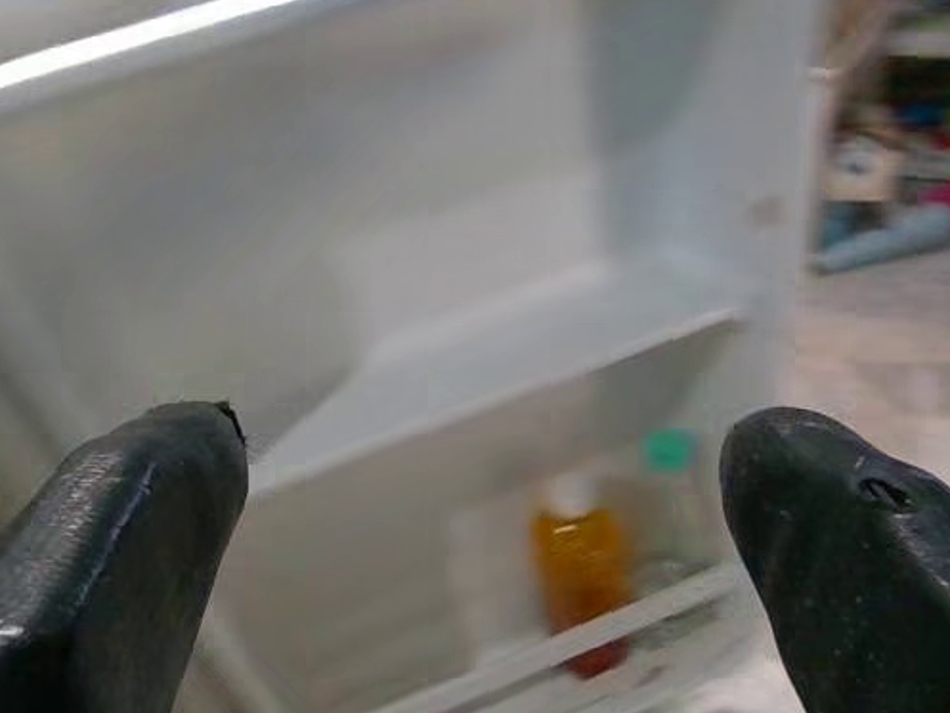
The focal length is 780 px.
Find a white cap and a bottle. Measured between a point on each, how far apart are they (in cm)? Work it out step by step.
White cap: at (570, 490), depth ≈ 50.7 cm
Bottle: at (578, 541), depth ≈ 52.1 cm
Difference across the image ≈ 3.7 cm
Depth difference = 52.1 - 50.7 = 1.4 cm
Total distance = sqrt(difference across the image^2 + depth difference^2) = sqrt(3.7^2 + 1.4^2) = 4.0 cm
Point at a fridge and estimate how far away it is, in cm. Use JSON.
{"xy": [448, 207], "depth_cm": 40.1}
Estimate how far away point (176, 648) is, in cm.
8.2
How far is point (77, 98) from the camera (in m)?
0.267
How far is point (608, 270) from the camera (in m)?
0.440
